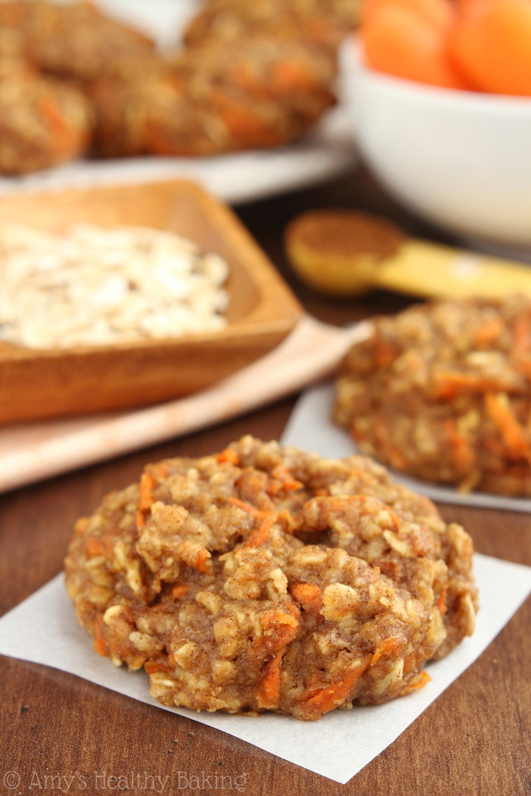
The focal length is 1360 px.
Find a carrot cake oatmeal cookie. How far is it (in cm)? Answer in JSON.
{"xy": [272, 582], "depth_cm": 21.3}
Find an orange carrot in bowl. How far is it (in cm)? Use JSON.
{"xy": [409, 48], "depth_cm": 31.9}
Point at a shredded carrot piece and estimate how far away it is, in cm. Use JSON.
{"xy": [460, 384], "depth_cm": 26.0}
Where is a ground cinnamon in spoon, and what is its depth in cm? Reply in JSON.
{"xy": [340, 248], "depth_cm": 32.9}
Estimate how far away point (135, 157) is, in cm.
36.4
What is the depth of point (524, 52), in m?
0.304
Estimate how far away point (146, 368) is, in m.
0.263
